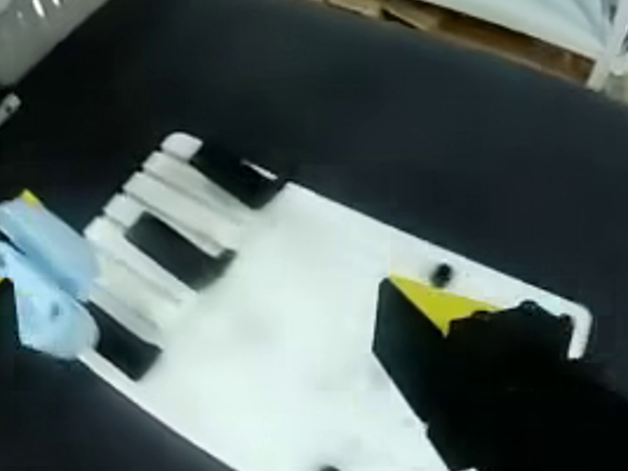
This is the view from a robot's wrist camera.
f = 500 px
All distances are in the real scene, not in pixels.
Kindly provide the distance between point (619,81) and point (71,304). -> 157.2cm.
how far away is point (619,81) from the camera in this shot -> 126.2cm.
Tell me the distance between the camera and point (71,304). -> 15.4cm.
Work out how far point (584,425) is from the camera's viewpoint. -> 6.0cm.
How far is point (433,8) from where the picture was taken? -> 145.6cm.
Is point (201,15) nearer the camera than point (436,345) is? Answer yes or no. -> No.
What's the distance to point (8,340) from the camera position? -> 9.5cm.
